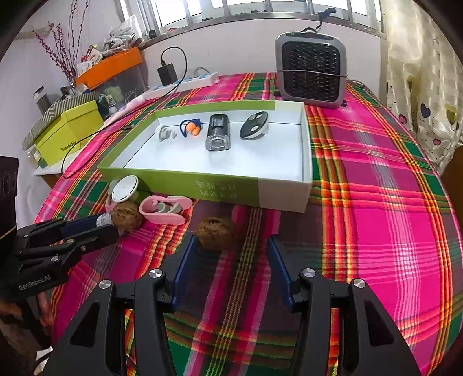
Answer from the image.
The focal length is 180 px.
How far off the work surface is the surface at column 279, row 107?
~27 mm

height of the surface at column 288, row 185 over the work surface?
~33 mm

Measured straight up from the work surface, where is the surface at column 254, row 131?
~15 mm

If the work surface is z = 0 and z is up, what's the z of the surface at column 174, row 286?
~49 mm

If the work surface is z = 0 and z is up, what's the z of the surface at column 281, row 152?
~0 mm

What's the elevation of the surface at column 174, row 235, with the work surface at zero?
~0 mm

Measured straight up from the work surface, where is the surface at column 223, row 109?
~24 mm

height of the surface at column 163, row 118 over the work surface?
~19 mm

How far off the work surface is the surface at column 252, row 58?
~41 mm

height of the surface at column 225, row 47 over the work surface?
~94 mm

